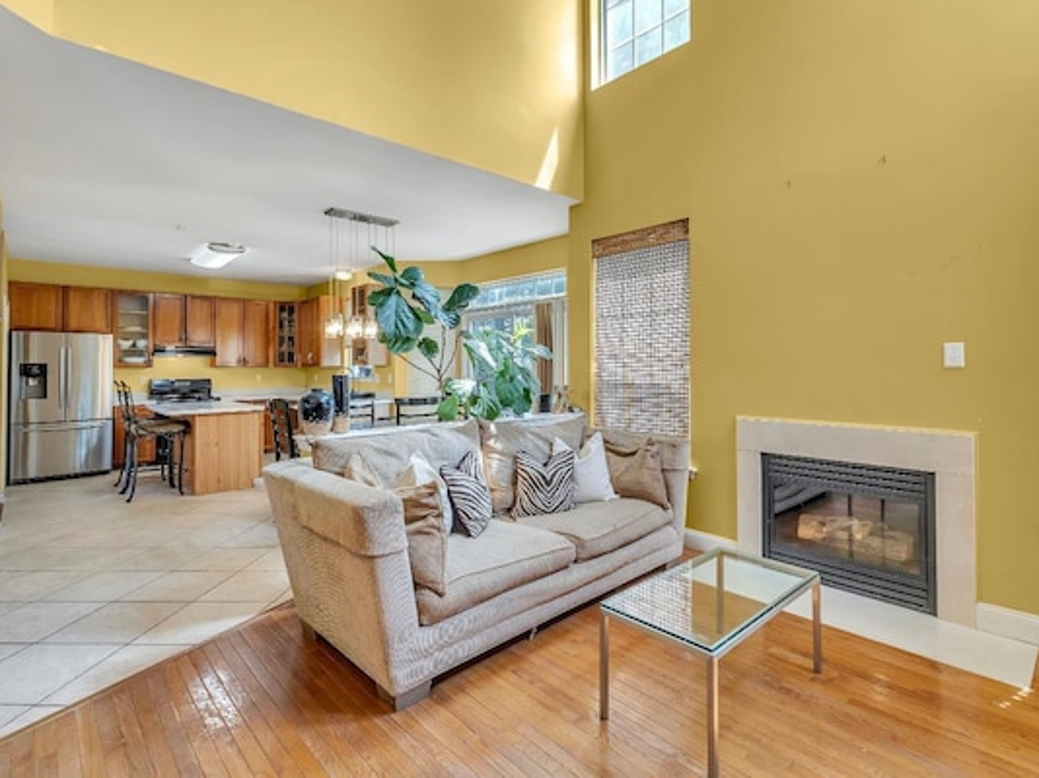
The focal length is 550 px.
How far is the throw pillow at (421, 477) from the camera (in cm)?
257.6
